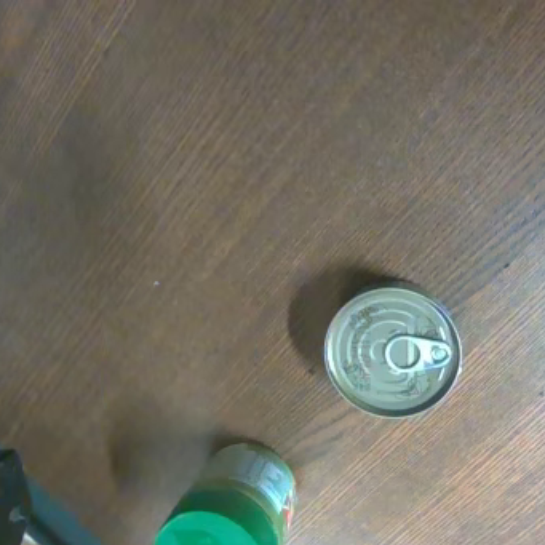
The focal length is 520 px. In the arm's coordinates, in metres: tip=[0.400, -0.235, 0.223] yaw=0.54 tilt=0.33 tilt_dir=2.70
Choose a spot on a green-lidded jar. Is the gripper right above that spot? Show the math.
Green-lidded jar: pixel (226, 529)
Going straight down, the gripper lands at: (370, 294)
Offset right in the image ≈ -0.069 m
Offset up in the image ≈ -0.121 m
Image right, in the arm's axes = (cos(yaw), sin(yaw)) = (cos(0.54), sin(0.54)) = (0.858, 0.514)
Image up, in the arm's axes = (-sin(yaw), cos(yaw)) = (-0.514, 0.858)
Move = offset right · image right + offset up · image up = -0.069 · (0.858, 0.514) + (-0.121) · (-0.514, 0.858) = (0.003, -0.139) m
Target = tip + move = (0.400, -0.235) + (0.003, -0.139) = (0.403, -0.374) m
Length of the move = √(0.003² + (-0.139)²) = 0.139 m
Lined up (within 0.02 m)? 0.139 ≥ 0.02, so no
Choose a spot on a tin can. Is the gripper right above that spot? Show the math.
Tin can: pixel (392, 349)
Going straight down, the gripper lands at: (370, 294)
Offset right in the image ≈ 0.013 m
Offset up in the image ≈ -0.030 m
Image right, in the arm's axes = (cos(yaw), sin(yaw)) = (cos(0.54), sin(0.54)) = (0.858, 0.514)
Image up, in the arm's axes = (-sin(yaw), cos(yaw)) = (-0.514, 0.858)
Move = offset right · image right + offset up · image up = 0.013 · (0.858, 0.514) + (-0.030) · (-0.514, 0.858) = (0.027, -0.019) m
Target = tip + move = (0.400, -0.235) + (0.027, -0.019) = (0.427, -0.254) m
Length of the move = √(0.027² + (-0.019)²) = 0.033 m
Lined up (within 0.02 m)? 0.033 ≥ 0.02, so no
